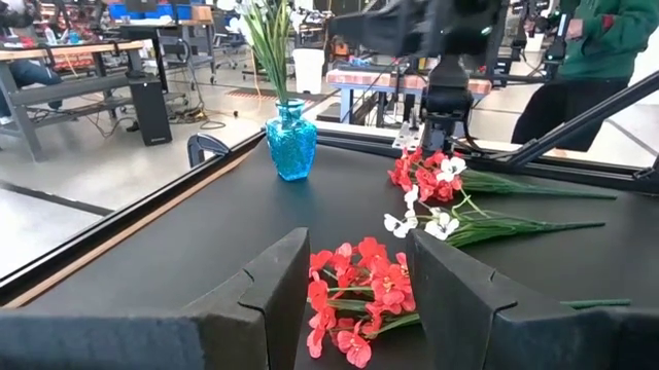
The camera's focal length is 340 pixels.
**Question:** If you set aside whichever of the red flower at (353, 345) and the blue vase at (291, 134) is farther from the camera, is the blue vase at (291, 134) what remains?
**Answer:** no

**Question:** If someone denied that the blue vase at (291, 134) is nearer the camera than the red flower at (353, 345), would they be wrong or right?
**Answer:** right

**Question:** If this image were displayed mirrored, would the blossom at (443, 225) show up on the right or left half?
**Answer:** left

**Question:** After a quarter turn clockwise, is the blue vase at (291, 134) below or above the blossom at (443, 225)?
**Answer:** above

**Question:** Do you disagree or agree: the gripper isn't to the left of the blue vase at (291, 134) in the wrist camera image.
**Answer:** agree

